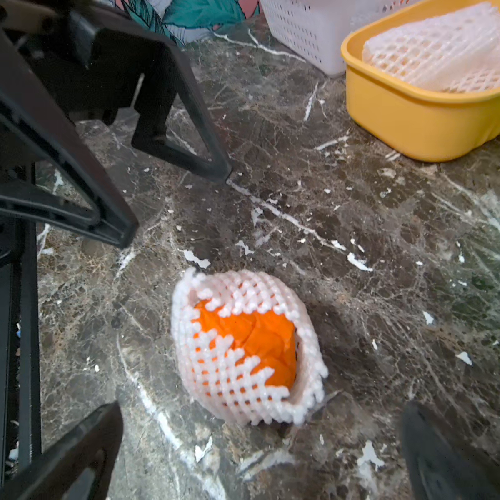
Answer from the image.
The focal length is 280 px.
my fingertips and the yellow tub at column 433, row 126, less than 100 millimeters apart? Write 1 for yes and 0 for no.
0
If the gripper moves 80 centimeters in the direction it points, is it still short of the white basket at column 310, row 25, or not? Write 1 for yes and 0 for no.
0
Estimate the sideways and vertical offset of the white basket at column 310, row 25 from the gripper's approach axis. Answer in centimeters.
Right: 6.0 centimeters, up: 17.2 centimeters
